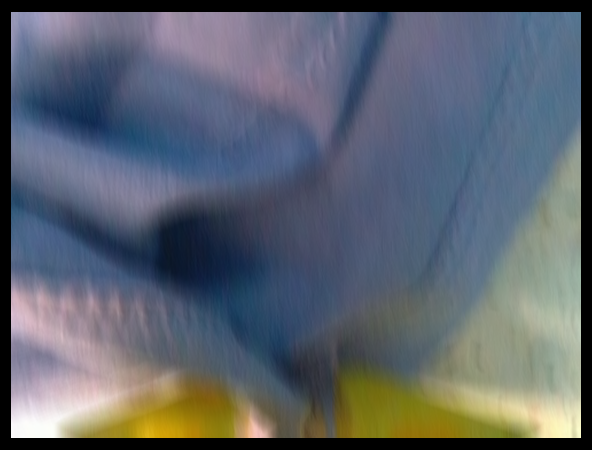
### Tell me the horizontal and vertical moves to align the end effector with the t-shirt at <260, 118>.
0.5 cm left; 5.6 cm up

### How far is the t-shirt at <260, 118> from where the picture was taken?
7.2 cm

